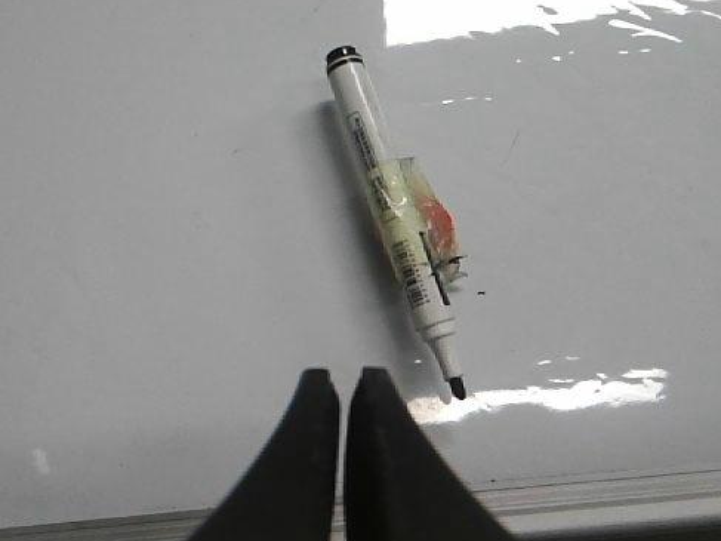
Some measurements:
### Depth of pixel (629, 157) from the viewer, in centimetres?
29.1 cm.

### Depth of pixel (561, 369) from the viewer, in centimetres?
27.3 cm.

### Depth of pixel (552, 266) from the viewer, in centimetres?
28.1 cm.

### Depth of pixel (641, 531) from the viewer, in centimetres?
25.8 cm.

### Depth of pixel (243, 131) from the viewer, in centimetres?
29.1 cm.

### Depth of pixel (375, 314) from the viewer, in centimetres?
27.6 cm.

